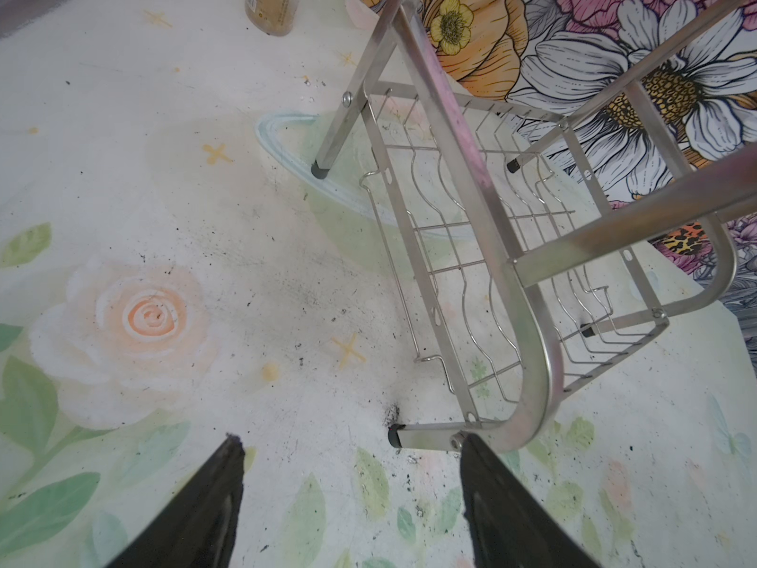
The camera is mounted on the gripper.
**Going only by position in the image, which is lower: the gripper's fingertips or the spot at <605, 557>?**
The spot at <605, 557>.

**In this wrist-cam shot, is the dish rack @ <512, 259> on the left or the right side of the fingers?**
Right.

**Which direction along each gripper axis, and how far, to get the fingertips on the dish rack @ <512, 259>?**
Right: 6.6 cm / up: 3.4 cm / forward: 5.9 cm.

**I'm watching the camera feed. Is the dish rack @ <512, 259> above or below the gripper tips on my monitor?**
Above.

